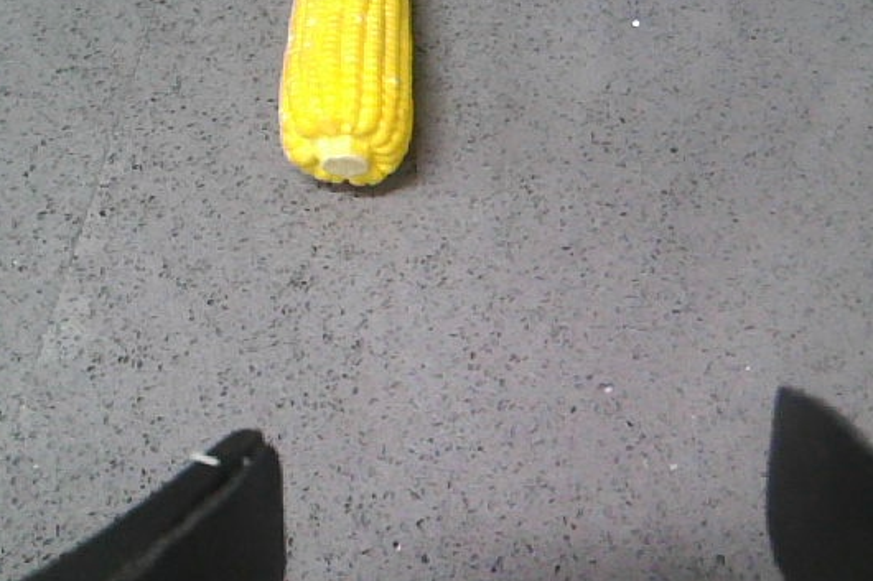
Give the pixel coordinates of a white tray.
There isn't a white tray in this view.
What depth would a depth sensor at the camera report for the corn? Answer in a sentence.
In camera coordinates, the corn has a depth of 31.7 centimeters.
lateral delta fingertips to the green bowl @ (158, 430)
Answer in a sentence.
I can't find the green bowl in this picture.
